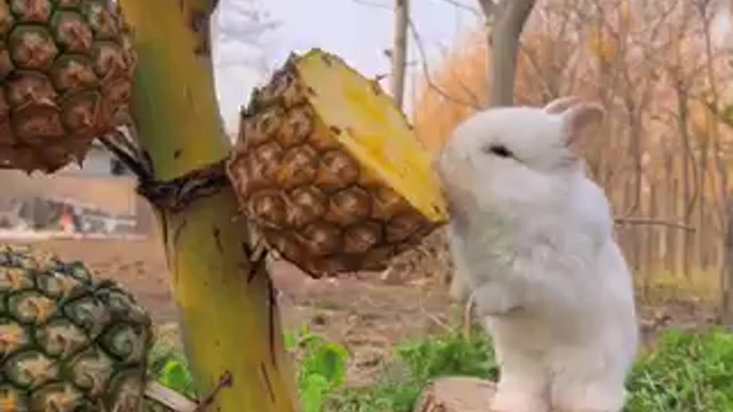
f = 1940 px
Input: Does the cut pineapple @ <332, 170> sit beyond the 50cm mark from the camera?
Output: Yes.
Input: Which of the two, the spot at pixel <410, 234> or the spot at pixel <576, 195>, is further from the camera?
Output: The spot at pixel <576, 195>.
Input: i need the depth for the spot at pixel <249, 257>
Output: 96.1cm.
